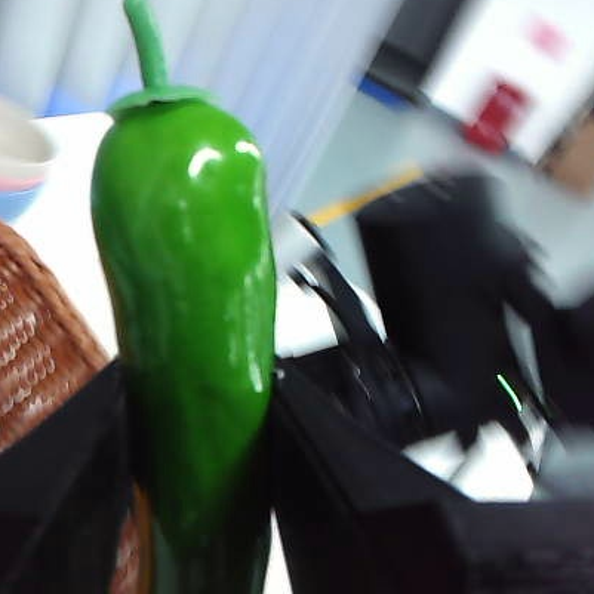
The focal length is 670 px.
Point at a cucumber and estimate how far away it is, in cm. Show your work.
Pixel: (182, 328)
Opposite edges: (111, 302), (276, 284)
Size in pixels = √((276 - 111)² + (302 - 284)²) = 166 px
True size ≈ 2.6 cm
Depth = focal length · true size / size in pixels = 670 · 2.6 / 166 = 10.5 cm
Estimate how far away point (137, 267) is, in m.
0.10
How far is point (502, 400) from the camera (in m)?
0.29
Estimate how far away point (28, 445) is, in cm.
9.2
